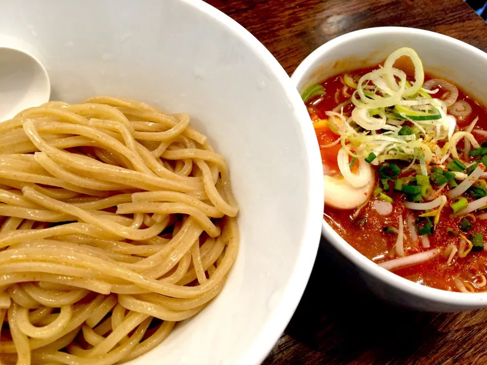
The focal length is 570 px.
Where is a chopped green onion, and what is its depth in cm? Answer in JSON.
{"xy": [415, 114], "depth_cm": 32.1}
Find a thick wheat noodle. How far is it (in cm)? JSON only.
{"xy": [105, 168], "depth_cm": 25.8}
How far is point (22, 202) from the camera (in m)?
0.254
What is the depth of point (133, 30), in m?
0.271
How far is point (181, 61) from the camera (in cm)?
27.1
